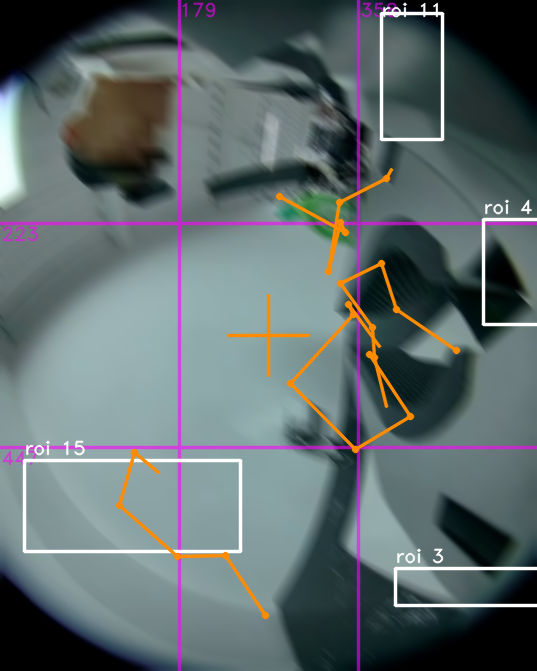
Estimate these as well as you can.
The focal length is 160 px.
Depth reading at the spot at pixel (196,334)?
I'd say 0.571 m.
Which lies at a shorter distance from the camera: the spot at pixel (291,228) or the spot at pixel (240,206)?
The nearer one is the spot at pixel (291,228).
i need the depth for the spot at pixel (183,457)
Depth: 0.319 m.
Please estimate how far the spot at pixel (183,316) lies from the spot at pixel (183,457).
approx 0.513 m
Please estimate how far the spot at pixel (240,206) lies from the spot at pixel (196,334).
Around 2.910 m.
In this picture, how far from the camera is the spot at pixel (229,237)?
Approximately 1.239 m.
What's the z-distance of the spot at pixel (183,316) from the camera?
That's 0.621 m.
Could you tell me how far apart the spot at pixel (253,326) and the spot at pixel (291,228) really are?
roughly 1.670 m
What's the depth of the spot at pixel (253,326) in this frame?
It's roughly 0.633 m from the lens.
